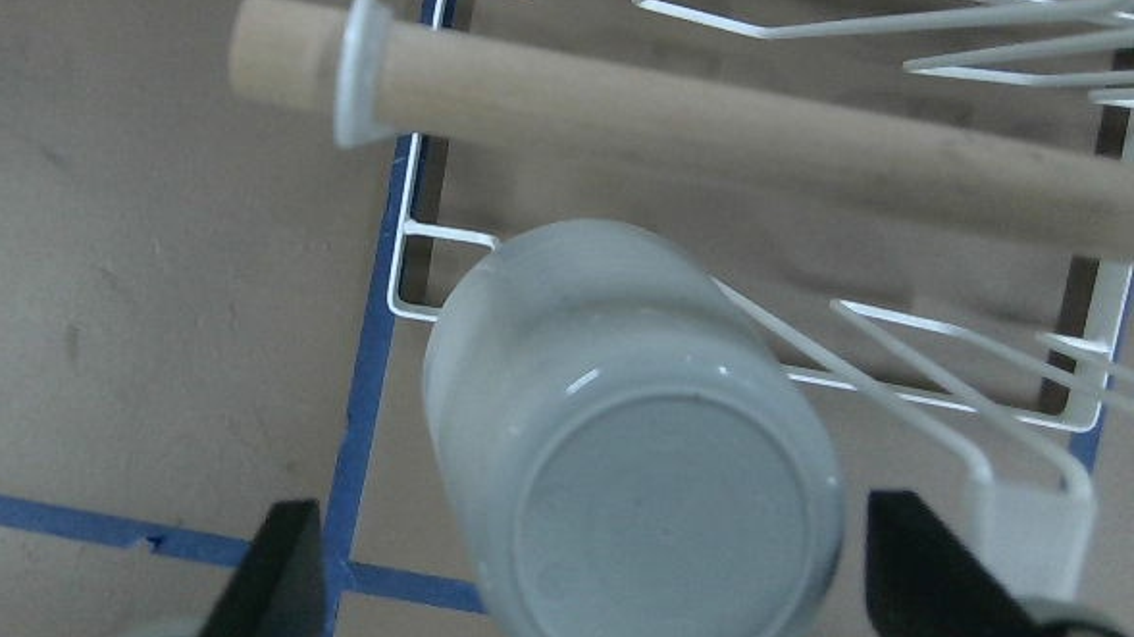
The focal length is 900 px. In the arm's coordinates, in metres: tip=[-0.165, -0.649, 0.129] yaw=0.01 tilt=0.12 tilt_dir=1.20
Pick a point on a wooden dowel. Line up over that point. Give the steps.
Wooden dowel: at (451, 85)
Spot straight below the gripper: (587, 514)
Gap right in the picture ≈ -0.020 m
Gap up in the picture ≈ 0.071 m
Picture right, in the arm's axes = (cos(yaw), sin(yaw)) = (cos(0.01), sin(0.01)) = (1.000, 0.010)
Picture up, in the arm's axes = (-sin(yaw), cos(yaw)) = (-0.010, 1.000)
Move = gap right * picture right + gap up * picture up = -0.020 * (1.000, 0.010) + 0.071 * (-0.010, 1.000) = (-0.021, 0.071) m
New position = tip + move = (-0.165, -0.649) + (-0.021, 0.071) = (-0.186, -0.578) m
Length of the move = sqrt((-0.021)^2 + 0.071^2) = 0.074 m
Lined up already (within 0.02 m)? 0.074 >= 0.02, so no
